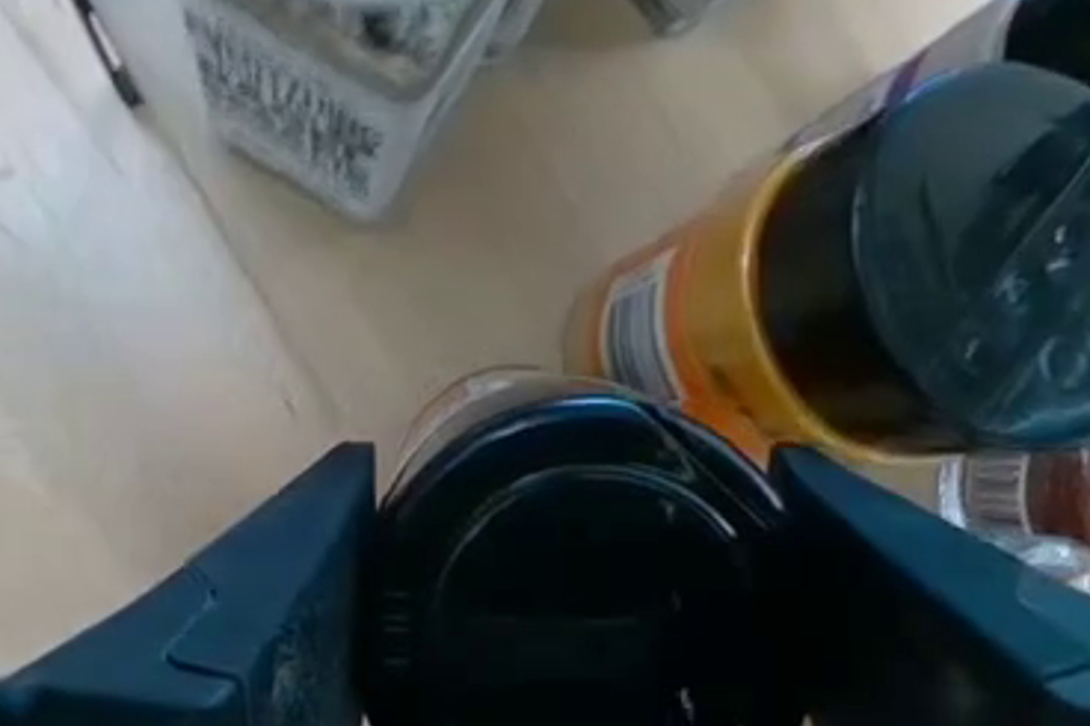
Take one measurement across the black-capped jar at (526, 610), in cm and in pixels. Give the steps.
True span ≈ 3.7 cm
Edges: (362, 610), (771, 610)
Span in pixels = 771 − 362 = 409 px
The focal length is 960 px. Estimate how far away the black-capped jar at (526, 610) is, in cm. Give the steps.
Depth = focal length × true span / span in pixels = 960 × 3.7 / 409 = 8.7 cm
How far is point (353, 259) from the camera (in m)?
0.203
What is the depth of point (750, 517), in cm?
8.8
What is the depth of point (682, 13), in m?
0.209
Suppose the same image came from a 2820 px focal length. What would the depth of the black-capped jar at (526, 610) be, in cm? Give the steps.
Depth = focal length × true span / span in pixels = 2820 × 3.7 / 409 = 25.5 cm
